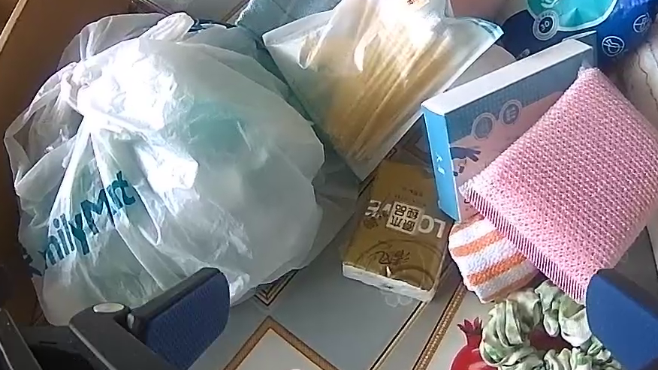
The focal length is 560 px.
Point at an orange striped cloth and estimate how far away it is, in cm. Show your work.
Pixel: (485, 260)
Edge pixels: (452, 228), (515, 290)
Span in pixels = sqrt((515 - 452)**2 + (290 - 228)**2) = 88 px
True span ~ 5.0 cm
Distance from the camera = focal length * true span / span in pixels = 560 * 5.0 / 88 = 31.8 cm
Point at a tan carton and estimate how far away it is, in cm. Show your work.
Pixel: (399, 234)
Edge pixels: (384, 290), (425, 167)
Span in pixels = sqrt((425 - 384)**2 + (290 - 167)**2) = 130 px
True span ~ 7.9 cm
Distance from the camera = focal length * true span / span in pixels = 560 * 7.9 / 130 = 34.0 cm
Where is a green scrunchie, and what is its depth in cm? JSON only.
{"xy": [538, 354], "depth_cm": 28.4}
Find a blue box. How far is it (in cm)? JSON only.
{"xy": [496, 121], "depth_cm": 29.7}
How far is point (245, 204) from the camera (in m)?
0.28
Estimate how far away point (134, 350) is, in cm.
7.4
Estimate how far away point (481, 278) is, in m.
0.29
